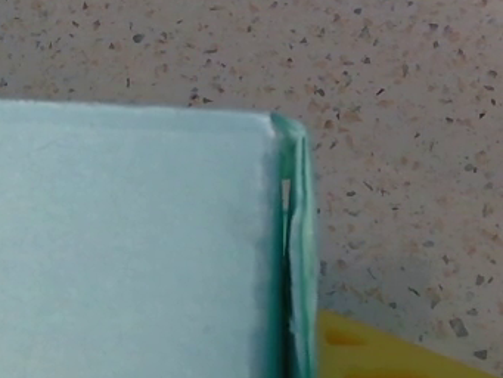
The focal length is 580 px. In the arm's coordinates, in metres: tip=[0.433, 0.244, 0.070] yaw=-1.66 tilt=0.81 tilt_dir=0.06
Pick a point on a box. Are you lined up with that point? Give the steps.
Box: at (42, 288)
Going straight down, the gripper lands at: (277, 340)
Error right in the picture: about -0.017 m
Error up in the picture: about 0.006 m
Picture right, in the arm's axes = (cos(yaw), sin(yaw)) = (cos(-1.66), sin(-1.66)) = (-0.089, -0.996)
Picture up, in the arm's axes = (-sin(yaw), cos(yaw)) = (0.996, -0.089)
Move = error right * picture right + error up * picture up = -0.017 * (-0.089, -0.996) + 0.006 * (0.996, -0.089) = (0.007, 0.016) m
New position = tip + move = (0.433, 0.244) + (0.007, 0.016) = (0.440, 0.260) m
Length of the move = sqrt(0.007^2 + 0.016^2) = 0.017 m
Lined up (within 0.02 m)? 0.017 < 0.02, so yes
